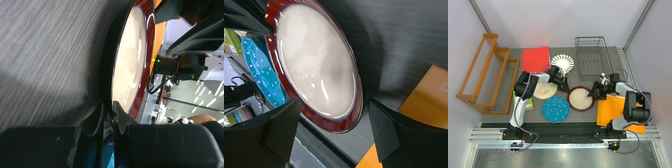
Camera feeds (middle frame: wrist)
- Do we move right or left to line up with the blue plate at pixel [259, 70]?
- left
- how far forward along the tool axis is the blue plate at pixel [259, 70] relative to the finger tips
I need it in centimetres.
- around 19.0 cm
